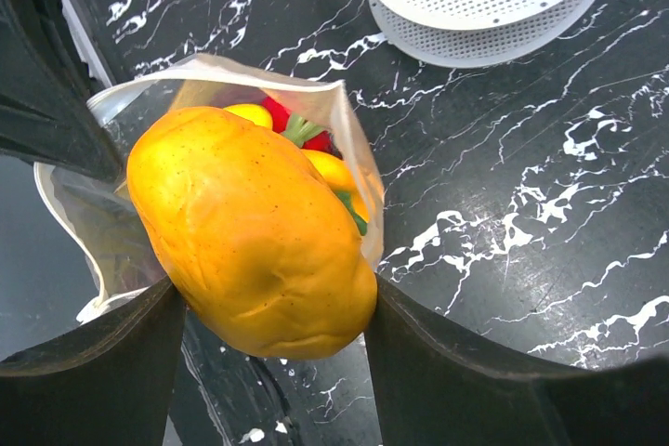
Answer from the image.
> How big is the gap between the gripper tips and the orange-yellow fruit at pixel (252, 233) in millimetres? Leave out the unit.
51
